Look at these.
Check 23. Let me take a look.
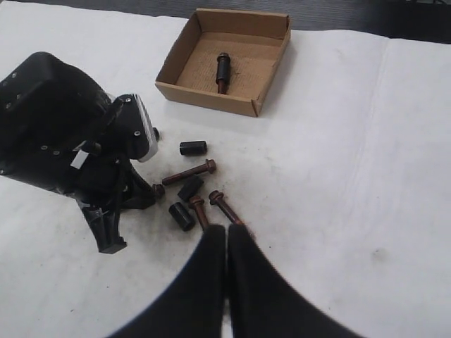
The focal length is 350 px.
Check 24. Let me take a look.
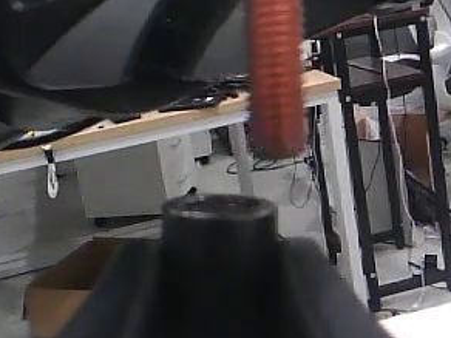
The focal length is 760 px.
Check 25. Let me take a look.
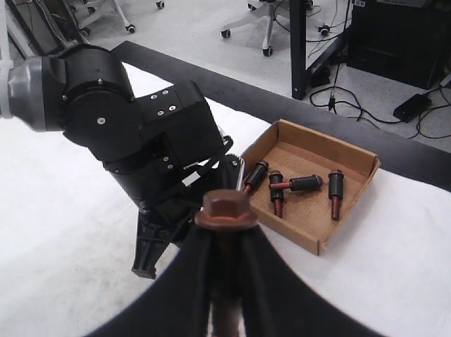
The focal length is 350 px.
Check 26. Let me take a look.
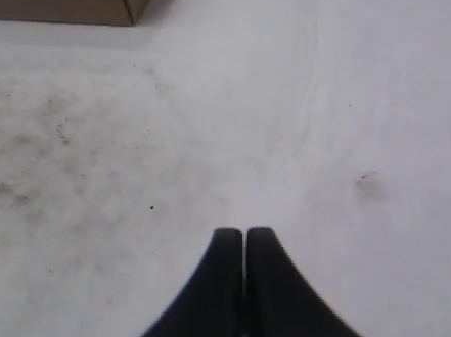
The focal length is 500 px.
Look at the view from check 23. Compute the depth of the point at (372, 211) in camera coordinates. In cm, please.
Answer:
About 37.8 cm from the camera.
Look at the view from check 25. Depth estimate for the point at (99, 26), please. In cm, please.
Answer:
258.9 cm, roughly.
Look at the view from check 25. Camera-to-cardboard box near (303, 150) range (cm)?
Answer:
Roughly 52.8 cm from the viewpoint.
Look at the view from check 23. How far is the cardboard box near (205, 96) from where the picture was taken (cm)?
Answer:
The depth is 46.6 cm.
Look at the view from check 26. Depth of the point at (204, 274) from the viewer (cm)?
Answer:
Maybe 9.5 cm.
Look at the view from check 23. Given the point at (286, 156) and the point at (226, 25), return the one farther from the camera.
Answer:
I think the point at (226, 25).
